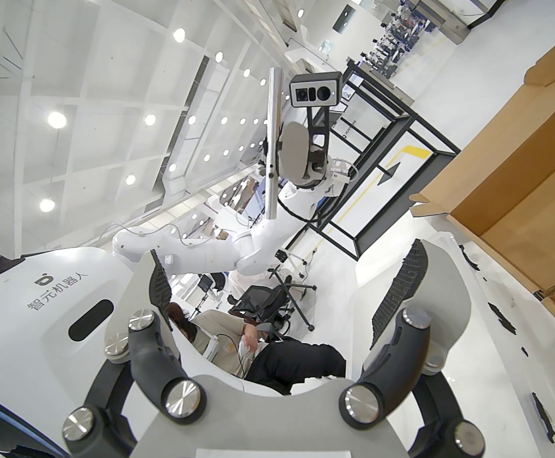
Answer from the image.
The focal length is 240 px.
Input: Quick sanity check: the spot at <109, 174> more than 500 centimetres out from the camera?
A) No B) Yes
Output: A
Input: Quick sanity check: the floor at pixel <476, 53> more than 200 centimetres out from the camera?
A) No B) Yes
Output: B
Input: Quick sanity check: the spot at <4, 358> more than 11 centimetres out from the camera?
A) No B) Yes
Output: B
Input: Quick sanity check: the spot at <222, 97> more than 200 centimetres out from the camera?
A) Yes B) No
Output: A
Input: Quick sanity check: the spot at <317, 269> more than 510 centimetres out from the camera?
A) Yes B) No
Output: B
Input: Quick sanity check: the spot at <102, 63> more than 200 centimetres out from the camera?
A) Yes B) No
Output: A
